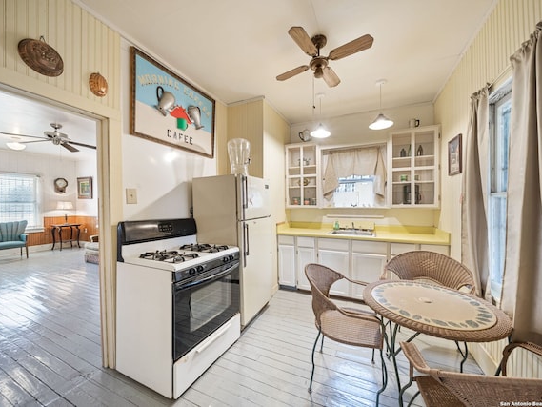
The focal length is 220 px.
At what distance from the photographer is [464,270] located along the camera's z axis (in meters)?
1.73

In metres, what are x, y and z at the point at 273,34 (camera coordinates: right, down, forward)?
(0.03, -1.45, 1.86)

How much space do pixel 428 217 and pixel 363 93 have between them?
1981 mm

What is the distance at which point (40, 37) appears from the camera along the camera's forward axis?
140 centimetres

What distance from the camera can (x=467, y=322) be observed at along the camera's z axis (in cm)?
110

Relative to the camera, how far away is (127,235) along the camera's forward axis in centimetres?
177

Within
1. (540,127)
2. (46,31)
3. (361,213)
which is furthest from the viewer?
(361,213)

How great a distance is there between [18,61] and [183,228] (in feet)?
5.15

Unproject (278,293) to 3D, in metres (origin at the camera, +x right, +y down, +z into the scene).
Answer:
(0.12, 1.35, 3.24)

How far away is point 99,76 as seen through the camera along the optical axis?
1685 millimetres

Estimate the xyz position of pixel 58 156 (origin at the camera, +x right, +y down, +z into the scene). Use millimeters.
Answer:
(-6089, -1337, 6395)

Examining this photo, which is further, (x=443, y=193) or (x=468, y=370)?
(x=443, y=193)

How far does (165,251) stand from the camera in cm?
200

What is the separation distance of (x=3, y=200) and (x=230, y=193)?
7.08 metres

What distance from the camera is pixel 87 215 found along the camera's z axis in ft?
22.2

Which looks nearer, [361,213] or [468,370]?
[468,370]

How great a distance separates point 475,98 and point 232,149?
95.6 inches

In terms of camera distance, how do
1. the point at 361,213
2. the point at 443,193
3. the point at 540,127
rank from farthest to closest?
the point at 361,213
the point at 443,193
the point at 540,127

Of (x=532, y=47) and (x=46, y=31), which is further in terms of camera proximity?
(x=46, y=31)

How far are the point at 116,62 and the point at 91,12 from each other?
1.03ft

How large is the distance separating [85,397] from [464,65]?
13.7ft

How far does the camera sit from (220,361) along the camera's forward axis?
1852mm

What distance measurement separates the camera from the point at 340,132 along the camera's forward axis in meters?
3.59
